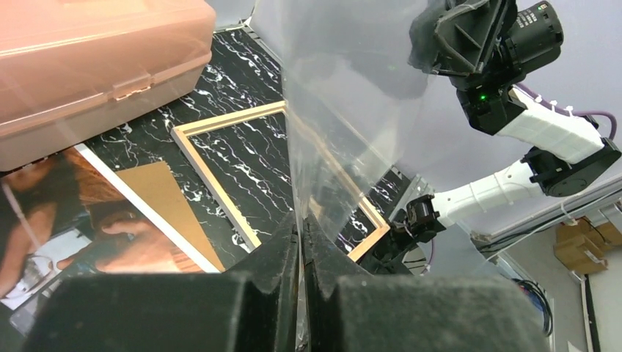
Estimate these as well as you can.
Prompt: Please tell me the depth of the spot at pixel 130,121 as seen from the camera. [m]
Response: About 0.624 m

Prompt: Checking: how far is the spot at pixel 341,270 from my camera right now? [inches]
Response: About 3.2 in

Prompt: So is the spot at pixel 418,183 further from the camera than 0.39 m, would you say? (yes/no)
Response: Yes

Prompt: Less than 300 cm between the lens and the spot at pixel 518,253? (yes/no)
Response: Yes

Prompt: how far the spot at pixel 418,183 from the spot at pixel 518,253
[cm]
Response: About 199.9 cm

